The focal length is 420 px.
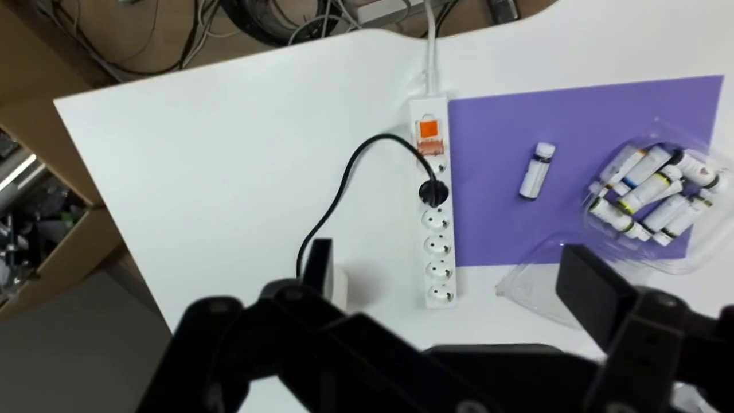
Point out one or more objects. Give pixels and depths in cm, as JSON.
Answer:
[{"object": "bench", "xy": [246, 149], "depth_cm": 60.4}, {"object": "purple sheet", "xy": [487, 149], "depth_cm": 56.7}]

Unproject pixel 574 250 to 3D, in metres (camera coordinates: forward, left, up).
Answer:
(0.151, -0.073, -0.015)

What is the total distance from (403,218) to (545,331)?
0.998ft

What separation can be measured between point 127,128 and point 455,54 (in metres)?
0.47

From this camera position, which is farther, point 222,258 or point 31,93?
point 31,93

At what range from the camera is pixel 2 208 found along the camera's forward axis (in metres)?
1.01

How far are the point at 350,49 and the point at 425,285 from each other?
13.76 inches

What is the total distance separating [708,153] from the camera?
1.768 ft

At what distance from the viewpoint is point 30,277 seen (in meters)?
1.03

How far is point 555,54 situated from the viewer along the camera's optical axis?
1.679 ft

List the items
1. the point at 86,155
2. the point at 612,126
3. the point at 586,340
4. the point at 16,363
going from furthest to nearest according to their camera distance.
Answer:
1. the point at 16,363
2. the point at 586,340
3. the point at 86,155
4. the point at 612,126

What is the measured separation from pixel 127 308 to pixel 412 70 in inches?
56.83

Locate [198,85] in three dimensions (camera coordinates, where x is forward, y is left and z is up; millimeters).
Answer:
(573, 232, 168)

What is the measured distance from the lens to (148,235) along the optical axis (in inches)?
26.95

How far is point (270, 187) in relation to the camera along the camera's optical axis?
62.6cm

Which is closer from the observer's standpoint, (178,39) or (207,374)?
(207,374)

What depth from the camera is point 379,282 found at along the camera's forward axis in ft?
2.22

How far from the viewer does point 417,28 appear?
1151 millimetres
